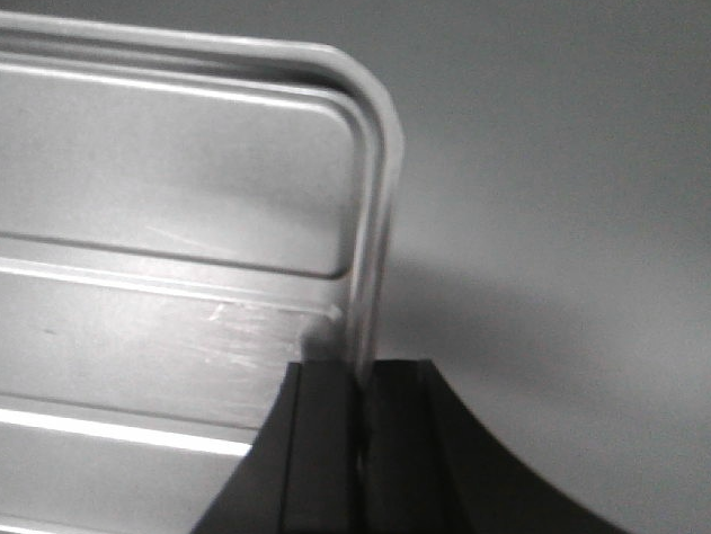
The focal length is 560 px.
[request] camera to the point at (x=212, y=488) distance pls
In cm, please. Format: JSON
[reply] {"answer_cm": 14.3}
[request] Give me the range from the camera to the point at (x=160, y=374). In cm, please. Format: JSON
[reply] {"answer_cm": 14.0}
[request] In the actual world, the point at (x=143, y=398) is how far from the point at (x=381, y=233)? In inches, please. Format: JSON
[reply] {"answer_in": 3.0}
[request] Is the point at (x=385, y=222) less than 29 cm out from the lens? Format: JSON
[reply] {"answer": true}
